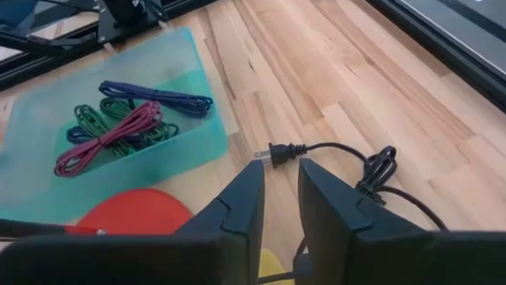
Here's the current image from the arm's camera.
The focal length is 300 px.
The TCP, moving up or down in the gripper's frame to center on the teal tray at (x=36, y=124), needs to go 0.090 m down.
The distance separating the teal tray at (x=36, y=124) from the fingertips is 0.422 m.
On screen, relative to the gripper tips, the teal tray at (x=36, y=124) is higher.
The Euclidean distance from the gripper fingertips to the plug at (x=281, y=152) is 0.196 m.
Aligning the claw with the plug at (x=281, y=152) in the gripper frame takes 0.017 m right and 0.081 m down.
